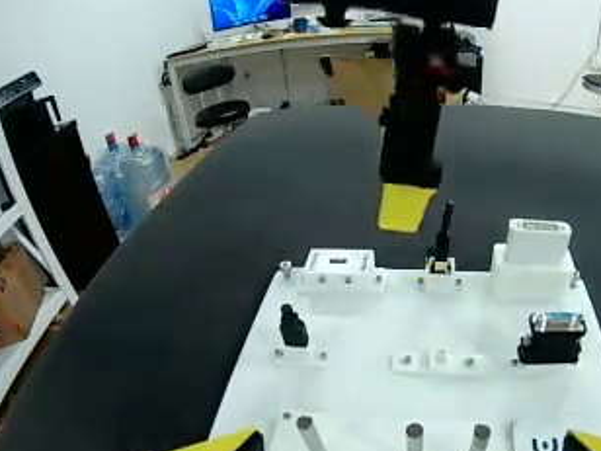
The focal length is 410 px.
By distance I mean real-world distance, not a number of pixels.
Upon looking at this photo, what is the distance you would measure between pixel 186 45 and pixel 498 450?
10.297ft

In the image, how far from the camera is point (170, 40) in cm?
261.4

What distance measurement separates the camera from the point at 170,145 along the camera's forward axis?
9.250ft

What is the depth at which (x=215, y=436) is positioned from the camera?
224 mm

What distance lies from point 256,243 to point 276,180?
0.14m

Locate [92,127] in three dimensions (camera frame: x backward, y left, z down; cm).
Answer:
(-209.7, 121.2, -57.7)

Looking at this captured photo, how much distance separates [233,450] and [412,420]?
0.15 meters

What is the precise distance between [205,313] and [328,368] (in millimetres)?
127

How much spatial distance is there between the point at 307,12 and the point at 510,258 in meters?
3.12

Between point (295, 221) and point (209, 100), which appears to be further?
point (209, 100)

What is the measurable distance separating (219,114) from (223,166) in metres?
1.72

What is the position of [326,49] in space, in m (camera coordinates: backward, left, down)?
(-2.808, -0.126, -1.276)

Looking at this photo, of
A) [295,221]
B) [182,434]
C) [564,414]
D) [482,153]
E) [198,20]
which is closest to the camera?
[564,414]

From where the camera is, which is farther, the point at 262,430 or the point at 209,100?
the point at 209,100

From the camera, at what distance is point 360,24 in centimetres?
247.6

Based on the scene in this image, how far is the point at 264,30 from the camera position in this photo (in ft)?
9.25

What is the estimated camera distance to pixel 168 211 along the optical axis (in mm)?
511

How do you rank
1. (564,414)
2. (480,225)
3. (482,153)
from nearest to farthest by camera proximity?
(564,414), (480,225), (482,153)

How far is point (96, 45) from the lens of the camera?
2.02 m

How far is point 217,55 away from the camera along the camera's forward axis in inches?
97.78

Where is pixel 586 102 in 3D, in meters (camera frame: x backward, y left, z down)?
(-2.210, -1.844, -0.924)

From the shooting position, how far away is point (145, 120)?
8.317 ft

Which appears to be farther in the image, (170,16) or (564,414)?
(170,16)
